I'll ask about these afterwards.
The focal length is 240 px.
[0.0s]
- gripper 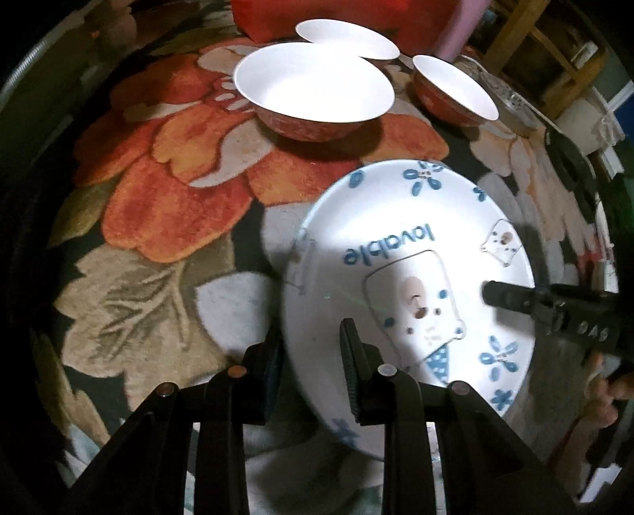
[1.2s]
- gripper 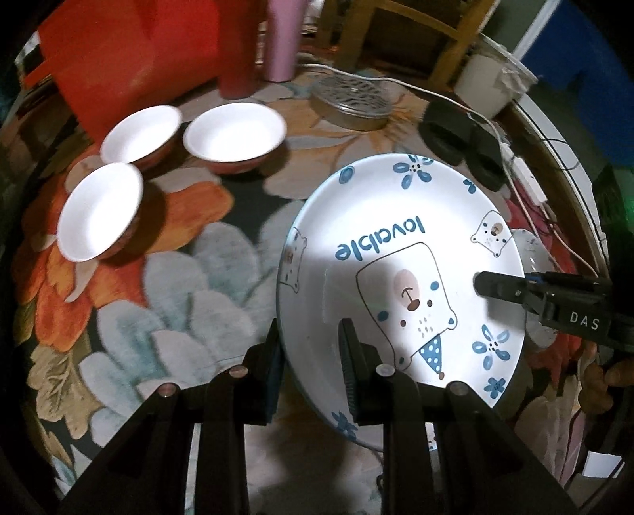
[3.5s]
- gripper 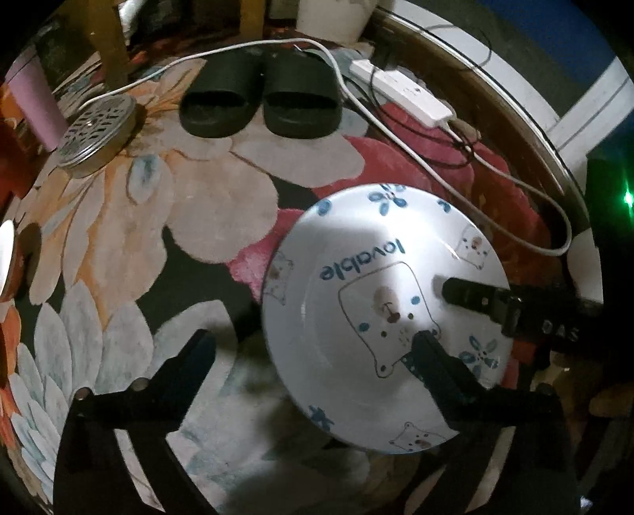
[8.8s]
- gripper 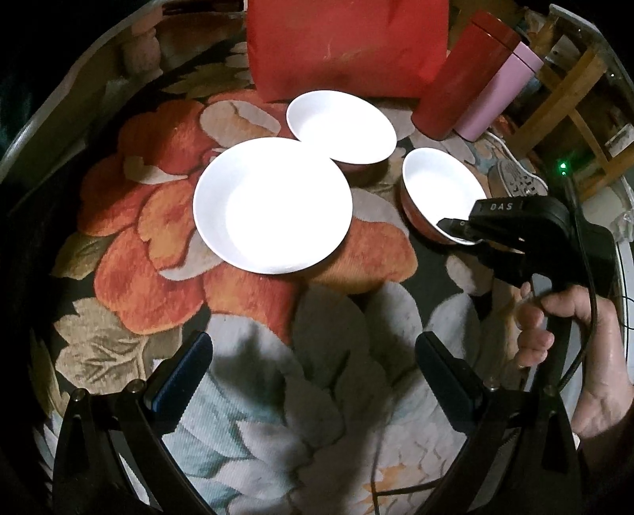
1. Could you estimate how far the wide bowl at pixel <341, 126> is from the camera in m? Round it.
0.23
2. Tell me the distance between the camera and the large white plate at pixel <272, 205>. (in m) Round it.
0.20
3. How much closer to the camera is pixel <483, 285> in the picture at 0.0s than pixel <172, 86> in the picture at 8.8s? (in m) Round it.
0.09
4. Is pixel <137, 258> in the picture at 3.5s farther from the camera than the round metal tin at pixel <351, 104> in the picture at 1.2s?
no
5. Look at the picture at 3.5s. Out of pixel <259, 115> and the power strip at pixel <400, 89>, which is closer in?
pixel <259, 115>
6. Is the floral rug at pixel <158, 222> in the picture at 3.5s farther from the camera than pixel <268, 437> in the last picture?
yes
